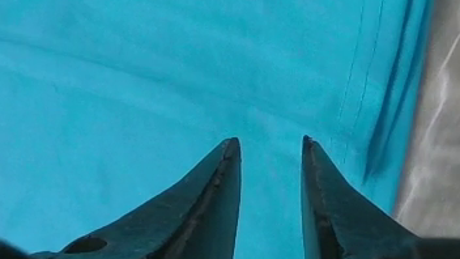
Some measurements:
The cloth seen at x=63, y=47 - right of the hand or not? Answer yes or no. no
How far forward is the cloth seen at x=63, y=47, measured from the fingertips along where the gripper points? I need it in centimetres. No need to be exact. 8
